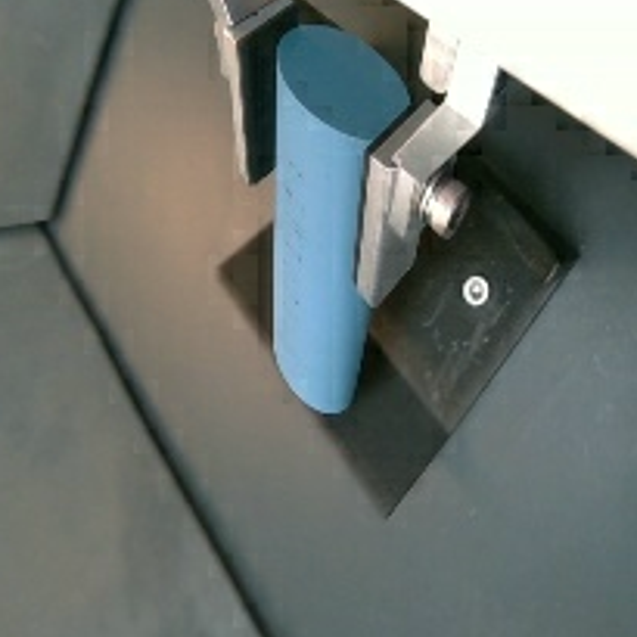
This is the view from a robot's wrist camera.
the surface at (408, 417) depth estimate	22.1 centimetres
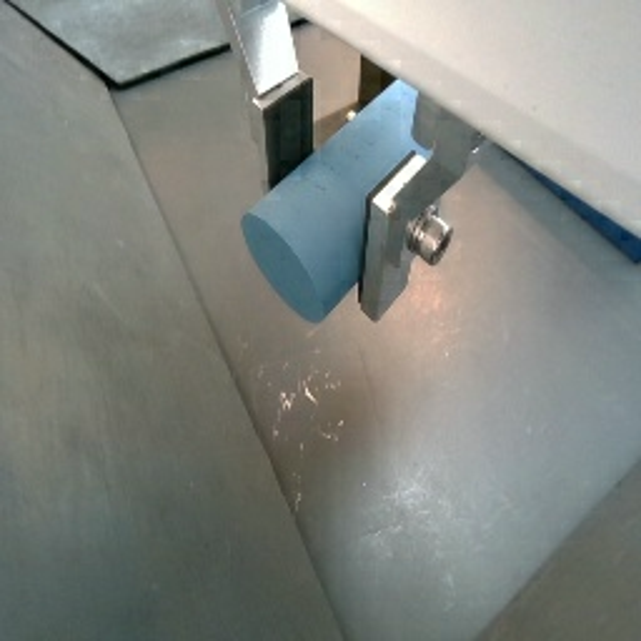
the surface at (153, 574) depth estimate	14.3 centimetres
